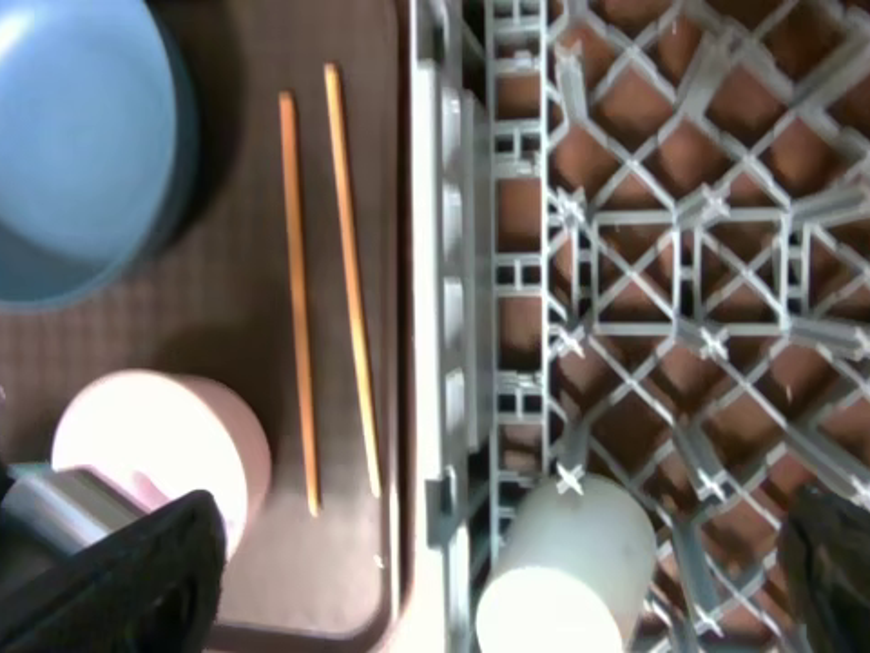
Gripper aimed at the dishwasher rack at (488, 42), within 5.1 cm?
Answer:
no
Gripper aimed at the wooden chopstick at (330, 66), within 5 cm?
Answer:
no
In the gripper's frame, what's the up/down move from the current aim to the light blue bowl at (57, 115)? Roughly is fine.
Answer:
4 cm up
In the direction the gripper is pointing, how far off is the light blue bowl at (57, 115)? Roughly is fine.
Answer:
31 cm
